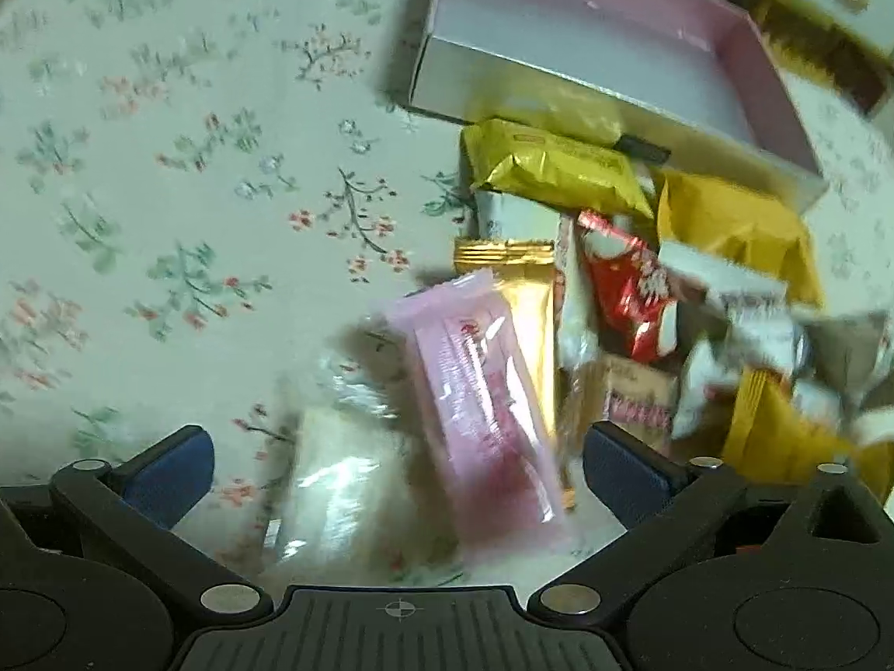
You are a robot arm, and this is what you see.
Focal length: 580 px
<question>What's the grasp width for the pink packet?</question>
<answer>3.6 centimeters</answer>
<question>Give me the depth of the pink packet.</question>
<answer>17.9 centimeters</answer>
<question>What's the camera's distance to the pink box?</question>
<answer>35.5 centimeters</answer>
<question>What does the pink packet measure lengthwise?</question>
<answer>8.9 centimeters</answer>
